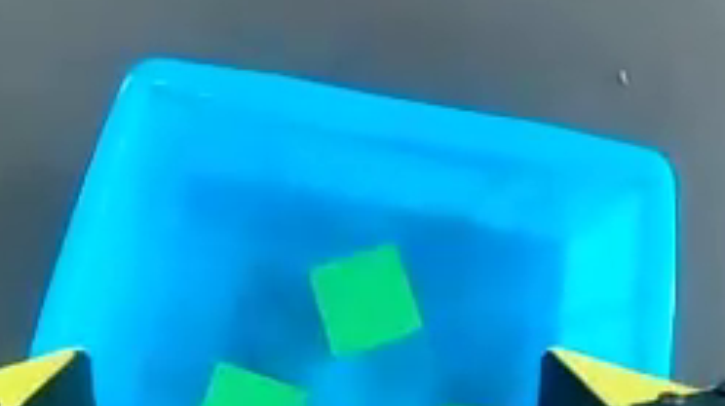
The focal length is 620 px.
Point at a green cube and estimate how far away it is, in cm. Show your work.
Location: (366, 308)
Edge pixels: (321, 315), (410, 286)
Apparent span = sqrt((410 - 321)**2 + (315 - 286)**2) = 94 px
True span ~ 2.9 cm
Distance from the camera = focal length * true span / apparent span = 620 * 2.9 / 94 = 19.1 cm
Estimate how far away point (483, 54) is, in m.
0.265
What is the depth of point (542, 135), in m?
0.171
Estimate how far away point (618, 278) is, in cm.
17.6
